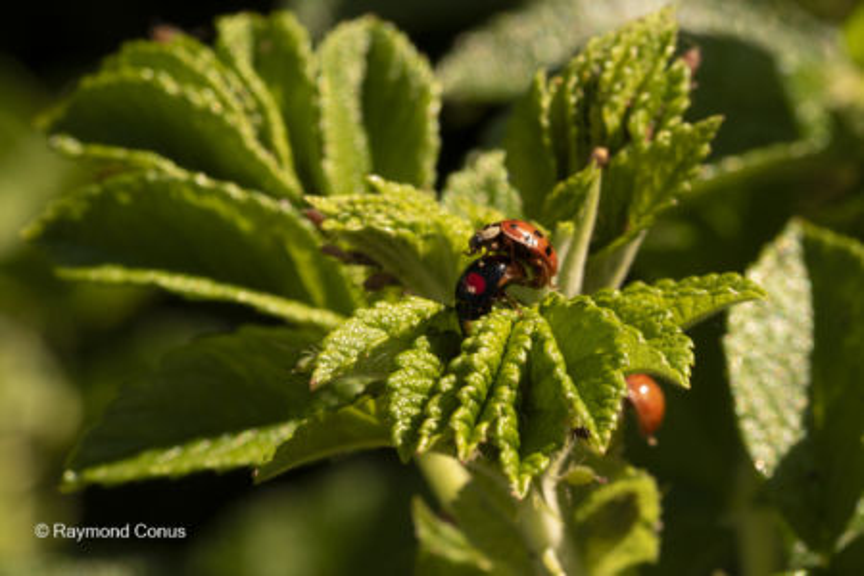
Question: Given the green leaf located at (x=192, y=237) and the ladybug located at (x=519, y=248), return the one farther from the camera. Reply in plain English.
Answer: Comparing the ladybug located at (x=519, y=248) and the green leaf located at (x=192, y=237), the more distant object is the green leaf.

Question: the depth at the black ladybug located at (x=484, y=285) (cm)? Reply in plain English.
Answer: Along the camera's viewing axis, the black ladybug located at (x=484, y=285) is 12.6 cm out.

